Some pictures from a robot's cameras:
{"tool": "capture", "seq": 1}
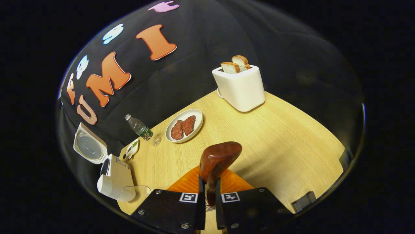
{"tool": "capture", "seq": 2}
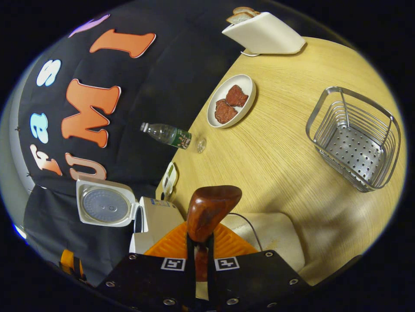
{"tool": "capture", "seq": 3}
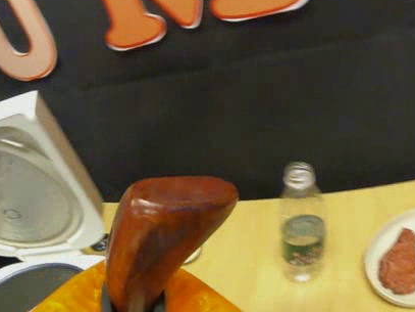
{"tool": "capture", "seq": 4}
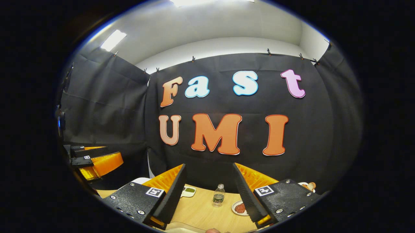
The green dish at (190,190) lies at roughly 57.0 centimeters from the camera.
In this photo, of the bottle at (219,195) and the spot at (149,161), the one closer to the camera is the bottle at (219,195).
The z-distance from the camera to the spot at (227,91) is 69.2 centimeters.
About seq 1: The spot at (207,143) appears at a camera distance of 33.9 centimeters.
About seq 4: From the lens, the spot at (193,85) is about 79.8 centimeters away.
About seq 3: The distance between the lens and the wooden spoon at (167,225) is 8.1 centimeters.
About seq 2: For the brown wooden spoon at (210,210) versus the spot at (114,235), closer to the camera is the brown wooden spoon at (210,210).
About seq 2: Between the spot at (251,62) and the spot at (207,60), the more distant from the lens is the spot at (207,60).
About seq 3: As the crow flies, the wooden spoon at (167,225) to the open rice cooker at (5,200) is 32.4 centimeters.
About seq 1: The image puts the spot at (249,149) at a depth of 25.4 centimeters.
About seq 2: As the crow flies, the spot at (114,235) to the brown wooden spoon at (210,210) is 118.4 centimeters.
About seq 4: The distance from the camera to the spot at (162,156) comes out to 81.8 centimeters.
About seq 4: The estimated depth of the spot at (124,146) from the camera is 71.5 centimeters.
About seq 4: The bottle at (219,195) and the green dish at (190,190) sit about 31.0 centimeters from each other.
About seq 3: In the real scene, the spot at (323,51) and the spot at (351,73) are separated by 6.2 centimeters, point to point.
